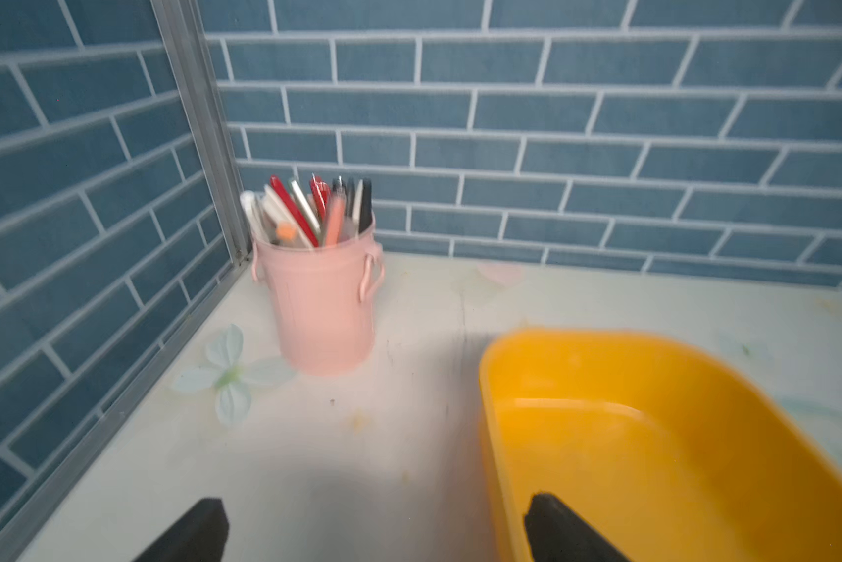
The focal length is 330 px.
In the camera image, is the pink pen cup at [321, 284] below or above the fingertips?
Above
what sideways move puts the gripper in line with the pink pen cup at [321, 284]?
4.0 centimetres to the left
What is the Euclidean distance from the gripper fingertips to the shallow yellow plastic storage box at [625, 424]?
Approximately 23.1 centimetres
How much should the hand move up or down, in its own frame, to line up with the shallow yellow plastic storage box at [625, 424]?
9.1 centimetres down
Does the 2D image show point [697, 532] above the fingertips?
No
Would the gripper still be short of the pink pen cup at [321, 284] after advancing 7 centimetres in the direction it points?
Yes
